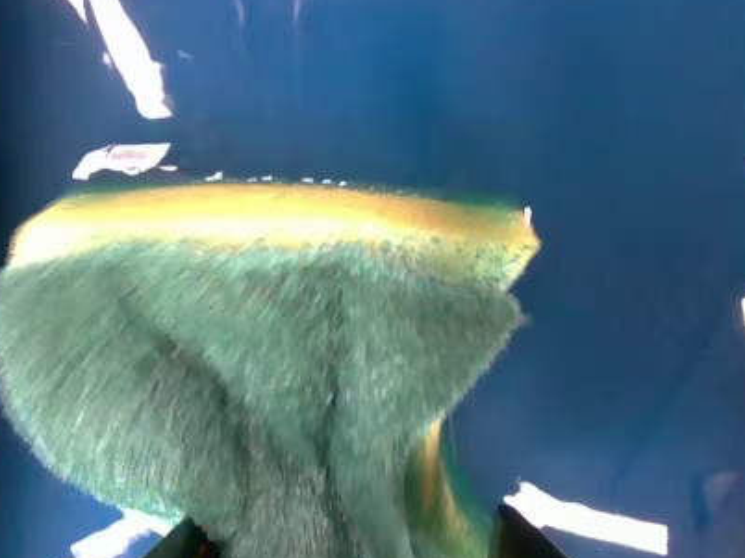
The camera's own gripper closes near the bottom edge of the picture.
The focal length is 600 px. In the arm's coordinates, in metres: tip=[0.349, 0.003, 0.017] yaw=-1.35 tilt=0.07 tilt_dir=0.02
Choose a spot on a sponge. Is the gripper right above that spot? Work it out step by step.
Sponge: pixel (243, 330)
Where the gripper would land: (351, 538)
Error right in the picture: about -0.015 m
Error up in the picture: about 0.035 m
Picture right, in the arm's axes = (cos(yaw), sin(yaw)) = (cos(-1.35), sin(-1.35)) = (0.219, -0.976)
Picture up, in the arm's axes = (-sin(yaw), cos(yaw)) = (0.976, 0.219)
Move = error right * picture right + error up * picture up = -0.015 * (0.219, -0.976) + 0.035 * (0.976, 0.219) = (0.031, 0.022) m
Goal = tip + move = (0.349, 0.003) + (0.031, 0.022) = (0.380, 0.025) m
Length of the move = sqrt(0.031^2 + 0.022^2) = 0.038 m
Lined up (within 0.02 m)? 0.038 >= 0.02, so no
